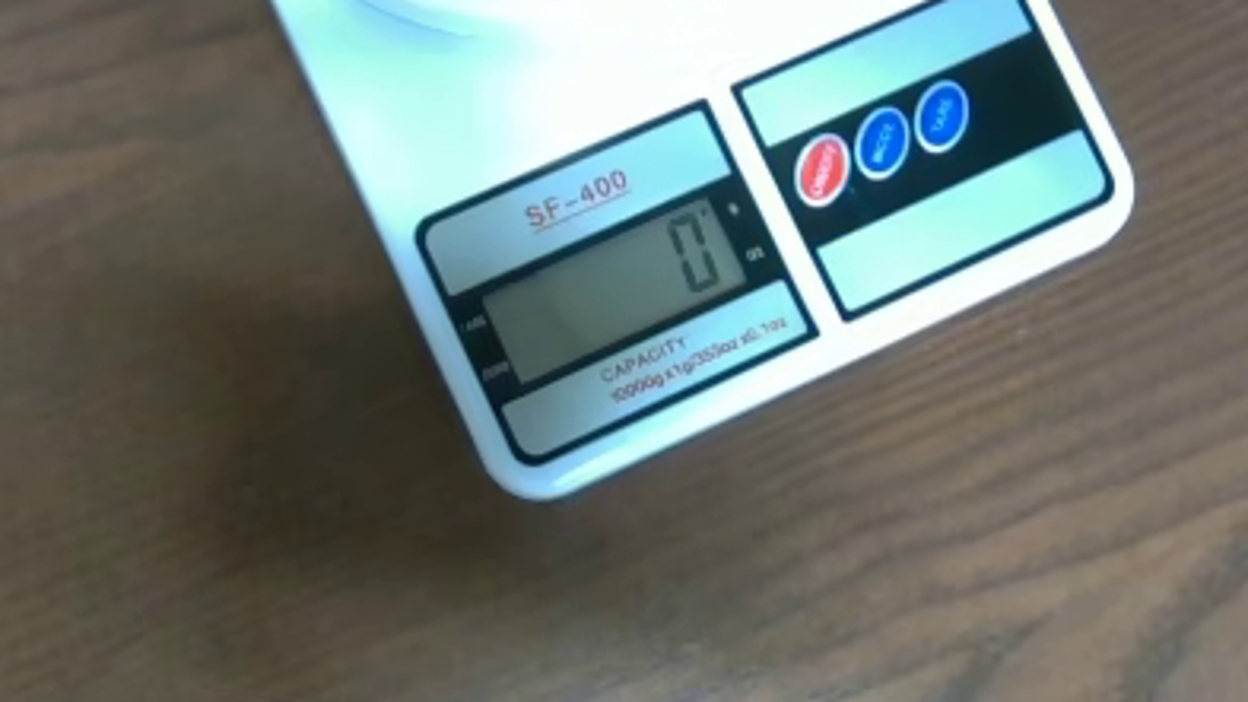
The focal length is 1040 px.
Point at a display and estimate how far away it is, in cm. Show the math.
Position in the image: (658, 271)
Endpoints: (502, 341), (727, 239)
Span in pixels = sqrt((727 - 502)**2 + (341 - 239)**2) = 247 px
Physical span ~ 5.1 cm
Distance = focal length * physical span / span in pixels = 1040 * 5.1 / 247 = 21.5 cm
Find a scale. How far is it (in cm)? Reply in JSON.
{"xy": [716, 115], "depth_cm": 21.6}
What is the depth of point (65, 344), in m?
0.227
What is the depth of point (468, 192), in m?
0.212
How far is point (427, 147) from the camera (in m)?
0.213
